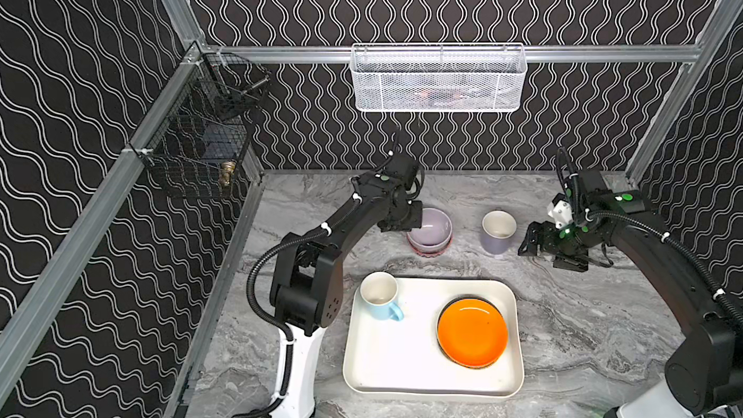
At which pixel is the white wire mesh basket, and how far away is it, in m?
(437, 78), 0.617 m
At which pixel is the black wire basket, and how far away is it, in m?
(204, 136), 0.926 m
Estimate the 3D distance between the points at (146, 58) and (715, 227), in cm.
127.3
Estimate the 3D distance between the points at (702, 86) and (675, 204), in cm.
30.1
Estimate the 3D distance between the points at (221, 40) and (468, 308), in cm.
86.0
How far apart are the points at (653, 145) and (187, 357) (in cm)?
134.5
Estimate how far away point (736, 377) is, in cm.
45.7
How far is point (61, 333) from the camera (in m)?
0.589
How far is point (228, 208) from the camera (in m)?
1.121
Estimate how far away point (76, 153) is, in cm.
61.8
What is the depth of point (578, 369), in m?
0.860
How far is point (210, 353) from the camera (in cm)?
88.3
